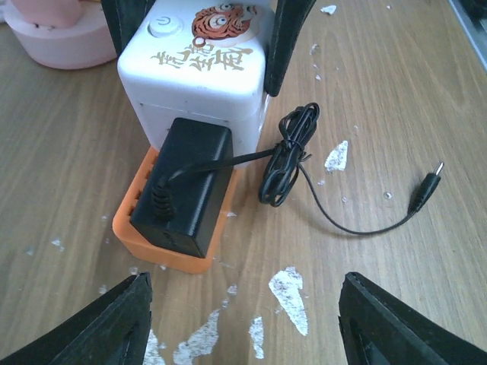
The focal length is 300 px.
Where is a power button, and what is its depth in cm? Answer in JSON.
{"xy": [161, 26], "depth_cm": 11.8}
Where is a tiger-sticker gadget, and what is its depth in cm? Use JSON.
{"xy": [224, 26], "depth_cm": 12.1}
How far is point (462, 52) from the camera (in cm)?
25.9
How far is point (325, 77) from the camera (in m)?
0.240
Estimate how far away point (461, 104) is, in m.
0.228
